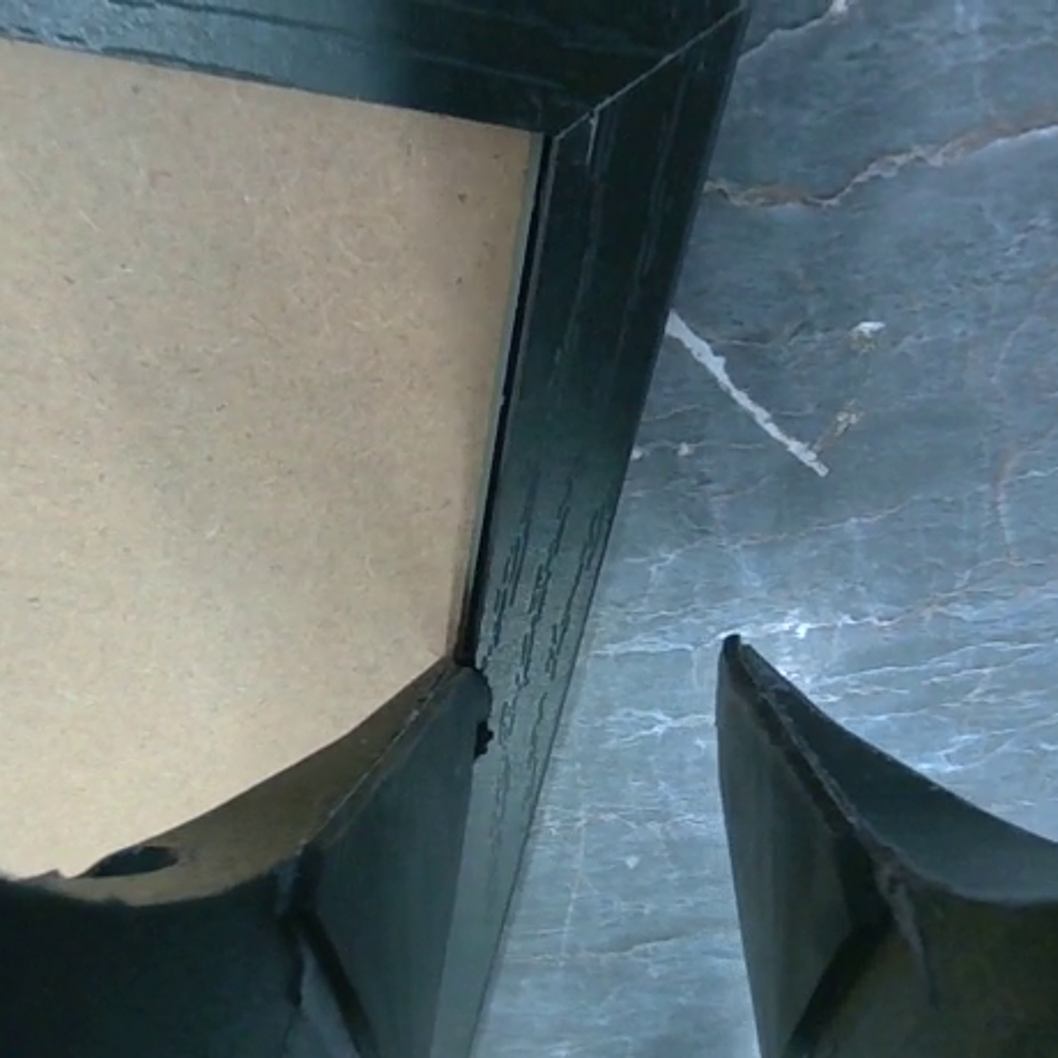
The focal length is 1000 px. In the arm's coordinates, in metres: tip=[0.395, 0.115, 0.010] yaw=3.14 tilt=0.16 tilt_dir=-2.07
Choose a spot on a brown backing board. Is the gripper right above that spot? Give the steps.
Brown backing board: pixel (72, 304)
Going straight down, the gripper lands at: (585, 619)
Offset right in the image ~ -0.055 m
Offset up in the image ~ 0.062 m
Image right, in the arm's axes = (cos(yaw), sin(yaw)) = (cos(3.14), sin(3.14)) = (-1.000, 0.002)
Image up, in the arm's axes = (-sin(yaw), cos(yaw)) = (-0.002, -1.000)
Move = offset right * image right + offset up * image up = -0.055 * (-1.000, 0.002) + 0.062 * (-0.002, -1.000) = (0.055, -0.062) m
New position = tip + move = (0.395, 0.115) + (0.055, -0.062) = (0.450, 0.053) m
Distance to move = sqrt(0.055**2 + (-0.062)**2) = 0.083 m
Lined up (within 0.02 m)? 0.083 >= 0.02, so no
